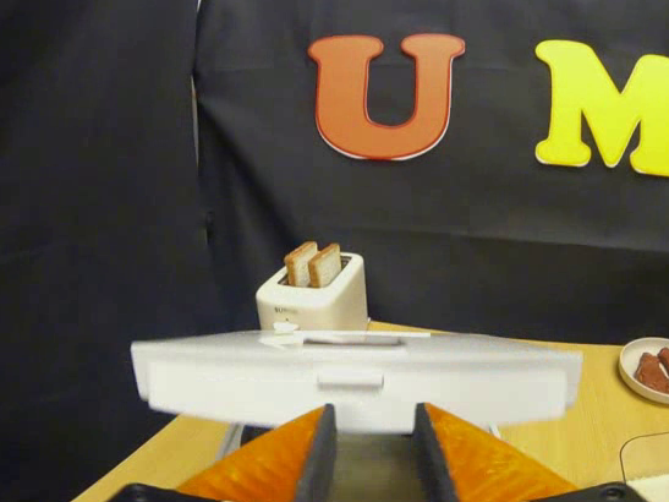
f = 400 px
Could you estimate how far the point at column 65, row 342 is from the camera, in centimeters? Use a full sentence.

From the lens, the point at column 65, row 342 is about 65.1 centimeters away.

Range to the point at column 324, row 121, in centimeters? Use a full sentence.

The range from the camera to the point at column 324, row 121 is 81.0 centimeters.

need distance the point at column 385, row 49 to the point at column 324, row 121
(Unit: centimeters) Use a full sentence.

The Euclidean distance from the point at column 385, row 49 to the point at column 324, row 121 measures 22.6 centimeters.

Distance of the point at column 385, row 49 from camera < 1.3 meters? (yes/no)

Yes.

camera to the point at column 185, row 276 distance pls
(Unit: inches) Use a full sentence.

The point at column 185, row 276 has a depth from the camera of 35.6 inches.

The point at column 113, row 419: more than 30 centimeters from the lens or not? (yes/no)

Yes.

